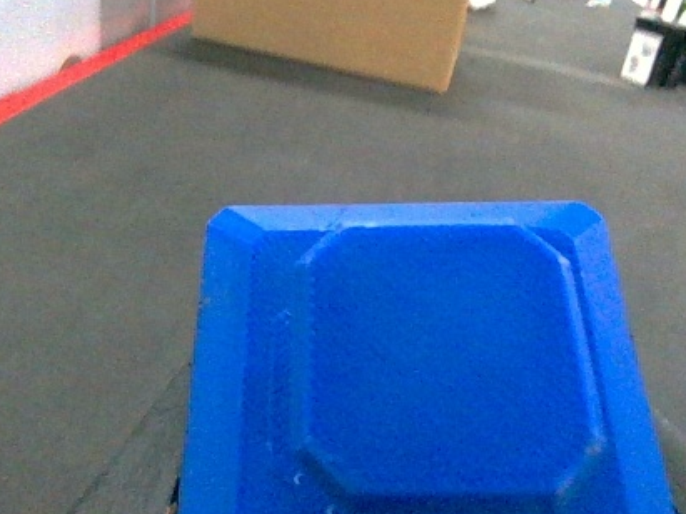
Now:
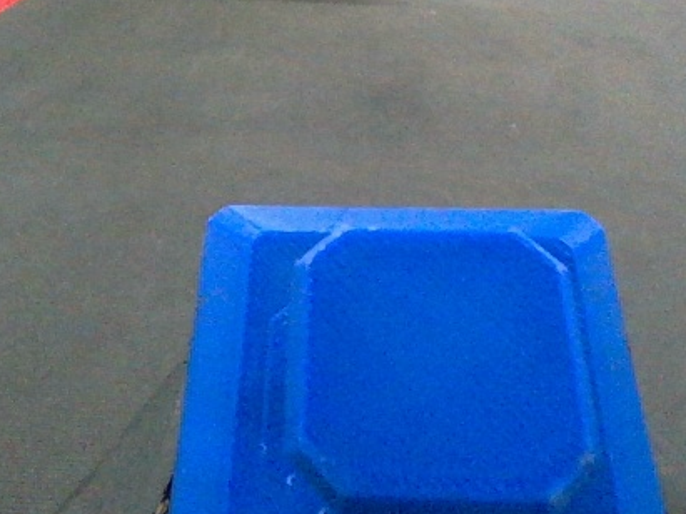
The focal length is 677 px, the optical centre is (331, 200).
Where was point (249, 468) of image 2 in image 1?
on the gripper
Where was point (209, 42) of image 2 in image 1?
[280, 138]
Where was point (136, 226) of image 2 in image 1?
[150, 353]
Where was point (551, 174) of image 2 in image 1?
hidden
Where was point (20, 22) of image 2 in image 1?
[105, 88]
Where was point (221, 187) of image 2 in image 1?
hidden
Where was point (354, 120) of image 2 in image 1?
hidden
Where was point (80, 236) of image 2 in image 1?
[92, 355]
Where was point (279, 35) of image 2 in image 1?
[352, 141]
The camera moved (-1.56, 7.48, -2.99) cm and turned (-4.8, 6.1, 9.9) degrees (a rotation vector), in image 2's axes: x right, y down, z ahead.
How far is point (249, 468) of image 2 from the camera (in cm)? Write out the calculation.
Same point in image 1: it moves with the camera, so can't triangulate
Estimated depth ~ 6.3 cm
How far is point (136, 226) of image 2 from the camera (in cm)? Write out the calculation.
Same point in image 1: (150, 353)
Lens distortion: small
Corrected for the turn = (150, 353) rotated by (4.8, -6.1, -9.9) degrees = (99, 334)
Shift in y = 334 - 226 = 108 px
Pixels from centre = 334 - 200 = 134 px
Depth = (focal length * move down - pixels from centre * move ahead) / shift = (677 * 7.48 - 134 * (-2.99)) / 108 = (5063.96 - (-400.66)) / 108 = 5464.62 / 108 = 50.6 cm
